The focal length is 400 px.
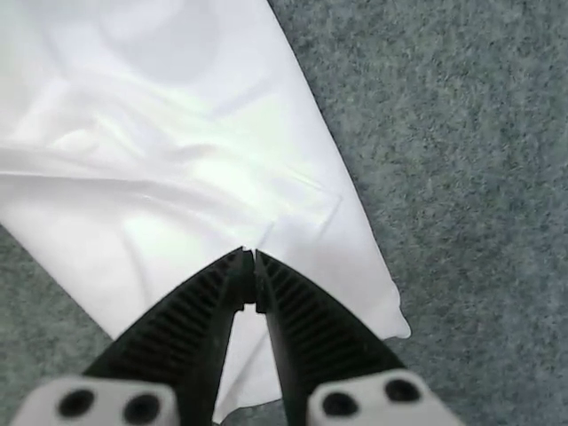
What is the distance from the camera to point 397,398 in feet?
0.252

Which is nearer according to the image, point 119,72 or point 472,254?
point 119,72

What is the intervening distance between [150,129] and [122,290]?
7.1cm

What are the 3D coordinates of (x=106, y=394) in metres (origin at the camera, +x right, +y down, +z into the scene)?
(-0.031, 0.034, 0.073)

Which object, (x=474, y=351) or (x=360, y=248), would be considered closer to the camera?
(x=360, y=248)

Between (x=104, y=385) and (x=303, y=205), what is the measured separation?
0.365 feet

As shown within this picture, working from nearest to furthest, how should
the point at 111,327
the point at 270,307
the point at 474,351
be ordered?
the point at 270,307 → the point at 111,327 → the point at 474,351

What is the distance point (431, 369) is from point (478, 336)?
3.0cm

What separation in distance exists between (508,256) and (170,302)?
16.8cm

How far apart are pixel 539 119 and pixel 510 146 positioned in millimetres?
17

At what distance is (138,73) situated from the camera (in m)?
0.156

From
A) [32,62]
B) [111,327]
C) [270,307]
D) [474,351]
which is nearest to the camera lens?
[270,307]

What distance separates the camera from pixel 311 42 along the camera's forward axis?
0.524 feet

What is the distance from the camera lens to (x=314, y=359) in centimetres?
8.8

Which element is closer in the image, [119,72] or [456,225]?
[119,72]

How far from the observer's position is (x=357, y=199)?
17.8cm

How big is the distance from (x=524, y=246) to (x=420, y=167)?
7.0cm

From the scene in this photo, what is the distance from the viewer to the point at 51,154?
0.160 meters

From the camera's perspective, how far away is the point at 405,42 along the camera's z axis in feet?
0.534

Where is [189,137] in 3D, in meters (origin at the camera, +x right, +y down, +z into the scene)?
(-0.036, -0.028, 0.163)

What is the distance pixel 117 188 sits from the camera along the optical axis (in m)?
0.165

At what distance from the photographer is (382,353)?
0.292 ft

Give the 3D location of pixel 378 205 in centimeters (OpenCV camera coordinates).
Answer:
(4.5, -0.1, 18.1)
